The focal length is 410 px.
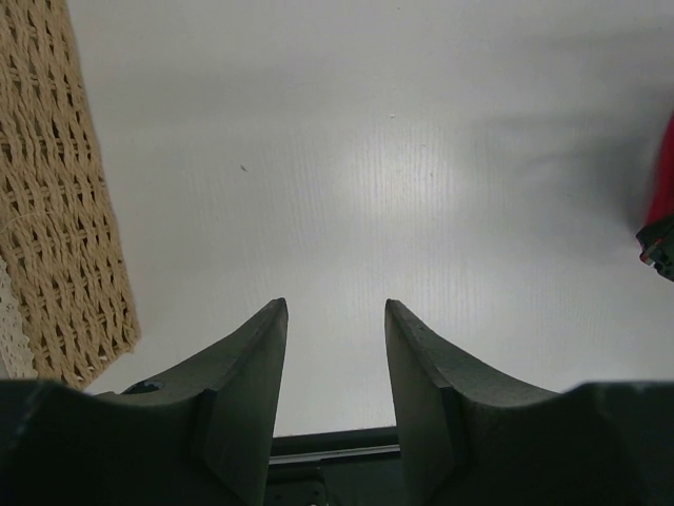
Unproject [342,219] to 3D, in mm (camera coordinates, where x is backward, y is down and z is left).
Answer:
(-370, -35, -3)

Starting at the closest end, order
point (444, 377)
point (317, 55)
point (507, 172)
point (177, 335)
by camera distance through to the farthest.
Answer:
point (444, 377), point (317, 55), point (507, 172), point (177, 335)

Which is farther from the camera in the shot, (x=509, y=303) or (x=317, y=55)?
(x=509, y=303)

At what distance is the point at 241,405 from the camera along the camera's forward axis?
0.278ft

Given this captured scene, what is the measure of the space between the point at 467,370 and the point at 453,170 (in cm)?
30.6

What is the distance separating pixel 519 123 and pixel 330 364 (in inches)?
10.99

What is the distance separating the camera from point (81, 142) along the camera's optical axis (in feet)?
1.059

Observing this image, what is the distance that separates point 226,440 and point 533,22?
0.388 m

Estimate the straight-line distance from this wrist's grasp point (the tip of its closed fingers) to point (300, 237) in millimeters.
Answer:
228

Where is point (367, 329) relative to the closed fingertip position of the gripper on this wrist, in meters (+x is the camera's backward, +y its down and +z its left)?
(-0.248, 0.050, -0.028)

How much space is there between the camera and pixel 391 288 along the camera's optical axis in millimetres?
388

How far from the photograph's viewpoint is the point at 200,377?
79 mm

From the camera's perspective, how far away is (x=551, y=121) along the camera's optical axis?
35.5 cm

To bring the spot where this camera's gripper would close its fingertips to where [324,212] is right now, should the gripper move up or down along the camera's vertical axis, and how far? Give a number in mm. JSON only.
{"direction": "up", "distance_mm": 59}

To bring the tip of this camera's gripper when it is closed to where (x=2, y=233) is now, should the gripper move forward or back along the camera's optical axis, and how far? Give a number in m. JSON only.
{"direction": "forward", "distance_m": 0.089}

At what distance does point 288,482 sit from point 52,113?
0.398 m

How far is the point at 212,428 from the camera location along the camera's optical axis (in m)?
0.066

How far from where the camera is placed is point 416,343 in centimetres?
10.0

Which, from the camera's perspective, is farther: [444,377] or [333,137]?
[333,137]

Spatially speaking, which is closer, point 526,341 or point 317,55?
point 317,55

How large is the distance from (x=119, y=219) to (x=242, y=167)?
4.71 inches

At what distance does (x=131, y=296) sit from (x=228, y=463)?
34.6 cm

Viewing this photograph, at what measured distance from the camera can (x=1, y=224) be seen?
0.782 feet

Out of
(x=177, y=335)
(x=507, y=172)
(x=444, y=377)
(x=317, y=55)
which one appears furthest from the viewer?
(x=177, y=335)

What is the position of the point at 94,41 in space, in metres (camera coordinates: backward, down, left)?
(-0.326, -0.174, 0.196)

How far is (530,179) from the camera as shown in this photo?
0.367 meters

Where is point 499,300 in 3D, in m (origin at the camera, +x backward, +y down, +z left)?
(-0.395, 0.040, -0.154)
